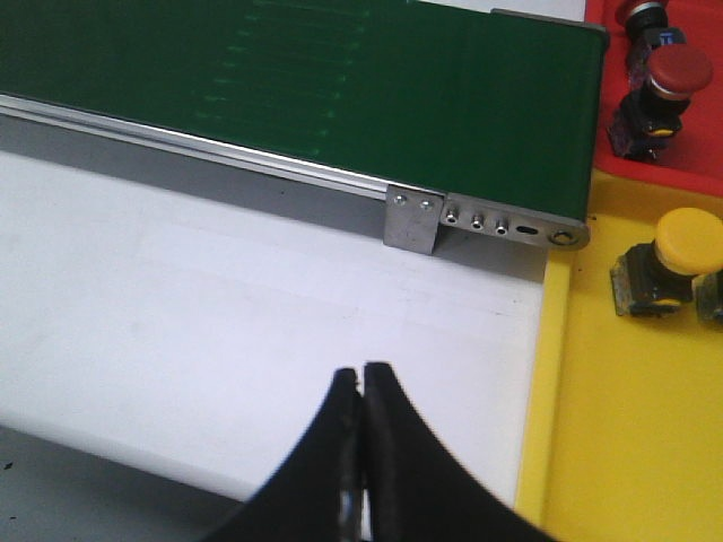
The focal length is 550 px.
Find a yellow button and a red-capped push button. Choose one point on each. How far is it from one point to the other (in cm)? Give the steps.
Yellow button: pixel (689, 234), depth ≈ 28.7 cm
Red-capped push button: pixel (681, 70), depth ≈ 34.0 cm
Difference in the image plane ≈ 10.5 cm
Depth difference = 34.0 − 28.7 = 5.3 cm
Straight-line distance = √(difference in the image plane² + depth difference²) = √(10.5² + 5.3²) = 11.8 cm
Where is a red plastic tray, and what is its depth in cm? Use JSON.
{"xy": [689, 166], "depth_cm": 40.0}
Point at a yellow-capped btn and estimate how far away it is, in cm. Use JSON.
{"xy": [653, 276], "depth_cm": 31.3}
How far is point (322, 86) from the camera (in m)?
0.348
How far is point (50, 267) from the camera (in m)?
0.373
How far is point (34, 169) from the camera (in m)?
0.410
